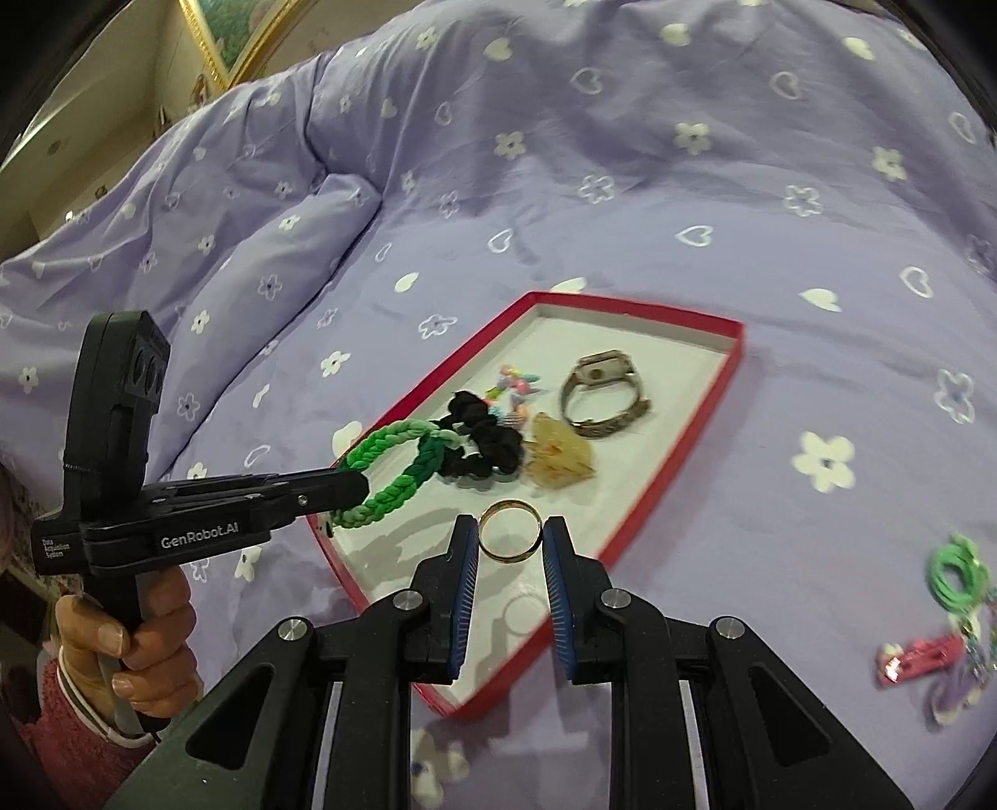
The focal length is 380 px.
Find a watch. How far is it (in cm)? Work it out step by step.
Location: (600, 369)
Edge pixels: (561, 412), (639, 377)
Span in pixels = √((639 − 561)² + (412 − 377)²) = 85 px
Real span ≈ 6.1 cm
Depth = focal length × real span / span in pixels = 380 × 6.1 / 85 = 27.3 cm
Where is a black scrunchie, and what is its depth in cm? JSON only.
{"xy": [500, 445], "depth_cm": 24.4}
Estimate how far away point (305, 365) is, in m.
0.46
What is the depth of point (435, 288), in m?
0.45
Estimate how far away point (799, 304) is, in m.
0.23
